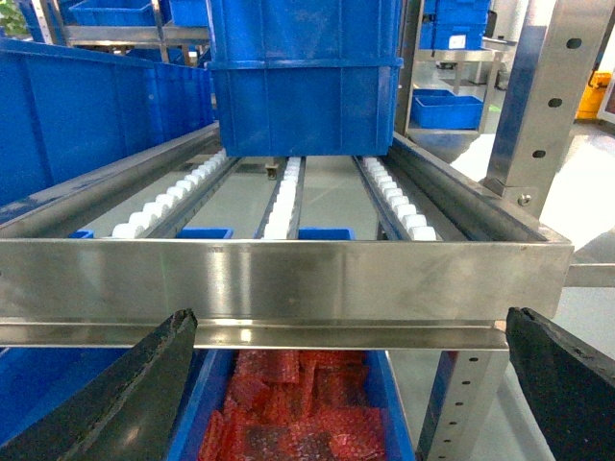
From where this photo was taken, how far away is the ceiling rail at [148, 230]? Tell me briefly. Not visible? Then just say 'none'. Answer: none
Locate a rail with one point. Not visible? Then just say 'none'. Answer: [289, 279]
